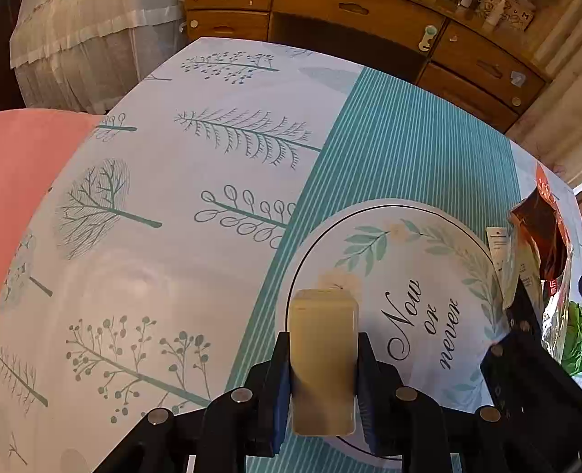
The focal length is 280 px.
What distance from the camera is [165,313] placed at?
0.153 meters

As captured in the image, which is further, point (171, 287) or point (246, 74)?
point (246, 74)

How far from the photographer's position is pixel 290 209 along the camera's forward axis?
193 mm

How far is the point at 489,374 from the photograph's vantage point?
3.93 inches

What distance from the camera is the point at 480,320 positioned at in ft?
0.543

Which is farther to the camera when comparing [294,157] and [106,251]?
[294,157]

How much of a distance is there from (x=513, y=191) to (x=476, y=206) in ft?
0.278

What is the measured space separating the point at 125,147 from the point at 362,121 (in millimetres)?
222

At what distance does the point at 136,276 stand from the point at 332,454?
16.2 cm

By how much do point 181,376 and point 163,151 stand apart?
0.174 metres

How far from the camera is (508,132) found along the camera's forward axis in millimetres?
668

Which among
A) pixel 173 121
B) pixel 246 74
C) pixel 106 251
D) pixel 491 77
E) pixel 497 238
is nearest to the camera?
pixel 106 251

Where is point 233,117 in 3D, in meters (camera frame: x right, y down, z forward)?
(-0.054, -0.110, 0.237)

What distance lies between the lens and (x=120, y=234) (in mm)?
175

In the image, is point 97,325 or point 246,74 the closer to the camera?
point 97,325

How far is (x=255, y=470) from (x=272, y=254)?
5.21 inches

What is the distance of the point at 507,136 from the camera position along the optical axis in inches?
26.48

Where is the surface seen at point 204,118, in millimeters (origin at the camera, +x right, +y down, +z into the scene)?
(-81, -110, 234)

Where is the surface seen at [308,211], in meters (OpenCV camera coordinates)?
(0.012, -0.017, 0.193)

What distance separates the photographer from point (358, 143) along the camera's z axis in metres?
0.233

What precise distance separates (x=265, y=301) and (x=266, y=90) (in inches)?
8.46

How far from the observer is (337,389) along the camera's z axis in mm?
92

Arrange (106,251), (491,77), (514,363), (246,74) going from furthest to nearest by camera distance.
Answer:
1. (491,77)
2. (246,74)
3. (106,251)
4. (514,363)
